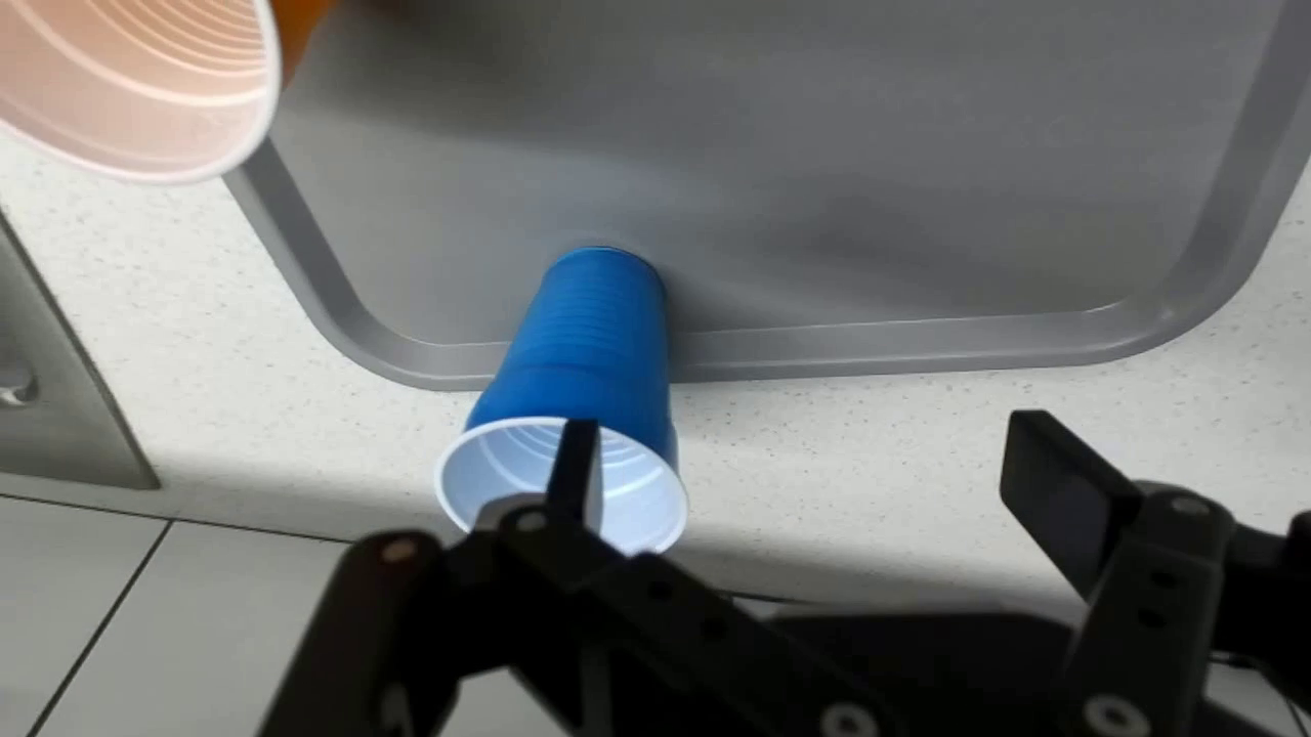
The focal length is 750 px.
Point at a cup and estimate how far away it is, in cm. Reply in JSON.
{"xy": [585, 366], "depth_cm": 26.8}
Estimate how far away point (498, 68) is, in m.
0.284
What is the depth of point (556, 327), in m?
0.289
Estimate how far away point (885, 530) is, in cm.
47.6
